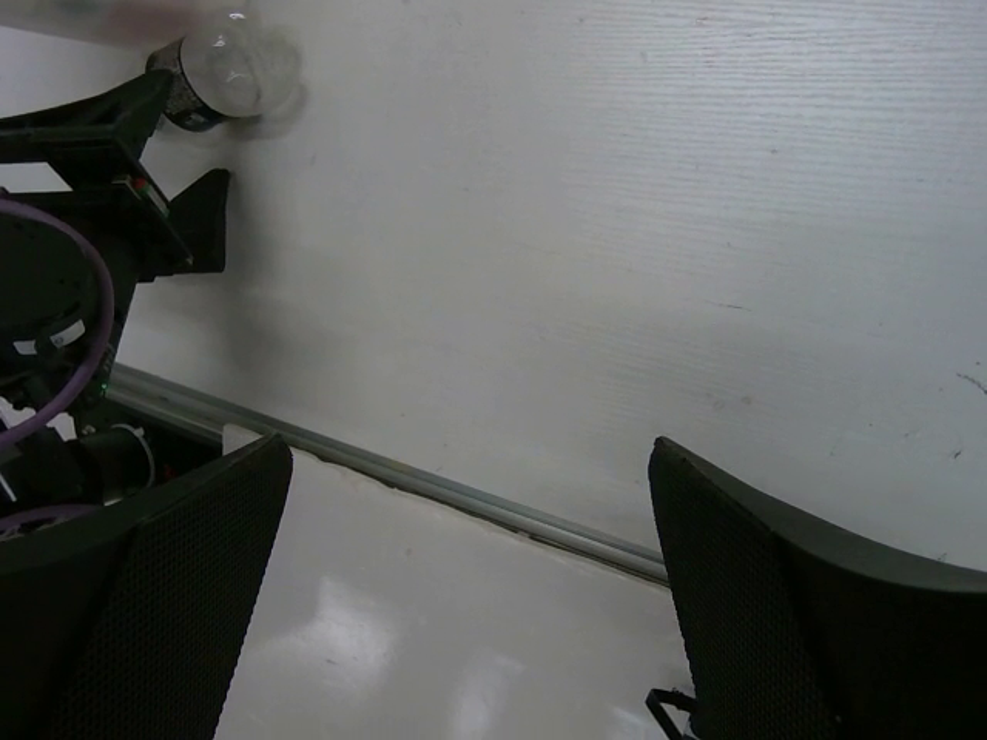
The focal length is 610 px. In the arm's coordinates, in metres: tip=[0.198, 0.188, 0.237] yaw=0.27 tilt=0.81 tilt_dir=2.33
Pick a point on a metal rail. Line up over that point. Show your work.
Metal rail: pixel (432, 478)
Where the gripper would land: (656, 341)
Gap right in the picture ≈ -0.152 m
Gap up in the picture ≈ -0.110 m
Picture right, in the arm's axes = (cos(yaw), sin(yaw)) = (cos(0.27), sin(0.27)) = (0.964, 0.267)
Picture up, in the arm's axes = (-sin(yaw), cos(yaw)) = (-0.267, 0.964)
Move = gap right × picture right + gap up × picture up = -0.152 × (0.964, 0.267) + (-0.110) × (-0.267, 0.964) = (-0.117, -0.147) m
New position = tip + move = (0.198, 0.188) + (-0.117, -0.147) = (0.081, 0.041) m
Length of the move = √((-0.117)² + (-0.147)²) = 0.188 m
Lined up before the move (within 0.02 m)? 0.188 ≥ 0.02, so no
